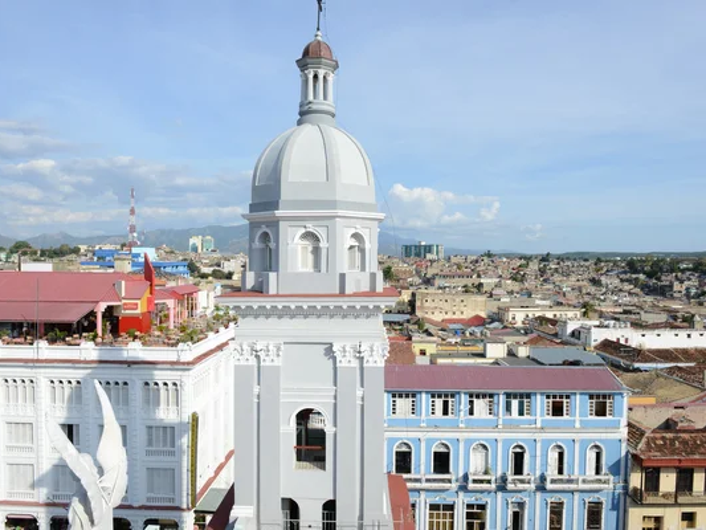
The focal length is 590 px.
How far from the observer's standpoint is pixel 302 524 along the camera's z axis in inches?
580

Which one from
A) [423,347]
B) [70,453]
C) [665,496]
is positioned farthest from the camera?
[423,347]

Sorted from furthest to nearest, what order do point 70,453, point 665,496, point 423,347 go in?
point 423,347 → point 665,496 → point 70,453

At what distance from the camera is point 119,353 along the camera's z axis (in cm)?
2886

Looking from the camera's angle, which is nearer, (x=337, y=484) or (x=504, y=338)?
(x=337, y=484)

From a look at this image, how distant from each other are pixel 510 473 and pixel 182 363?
1734 centimetres

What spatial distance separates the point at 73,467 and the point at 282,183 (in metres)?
7.96

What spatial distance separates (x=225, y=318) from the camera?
1524 inches

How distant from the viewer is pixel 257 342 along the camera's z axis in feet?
48.0

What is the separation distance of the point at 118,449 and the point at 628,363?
156 feet

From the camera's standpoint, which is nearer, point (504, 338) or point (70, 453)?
point (70, 453)

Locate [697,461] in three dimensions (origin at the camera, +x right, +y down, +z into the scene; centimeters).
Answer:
(1656, 946, 2823)

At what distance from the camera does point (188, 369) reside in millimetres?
28478

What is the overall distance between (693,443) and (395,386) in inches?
586

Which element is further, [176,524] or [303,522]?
[176,524]

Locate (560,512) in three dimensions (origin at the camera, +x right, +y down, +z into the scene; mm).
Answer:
(10677, 12682, 30238)

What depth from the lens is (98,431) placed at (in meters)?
29.1

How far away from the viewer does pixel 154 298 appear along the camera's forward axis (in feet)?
120

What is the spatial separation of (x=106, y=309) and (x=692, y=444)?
32315mm

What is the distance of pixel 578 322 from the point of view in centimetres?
7565

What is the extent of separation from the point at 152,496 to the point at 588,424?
2208cm

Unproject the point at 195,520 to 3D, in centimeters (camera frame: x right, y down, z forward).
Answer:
(-796, 1287, 3001)

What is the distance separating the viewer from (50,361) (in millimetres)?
28936
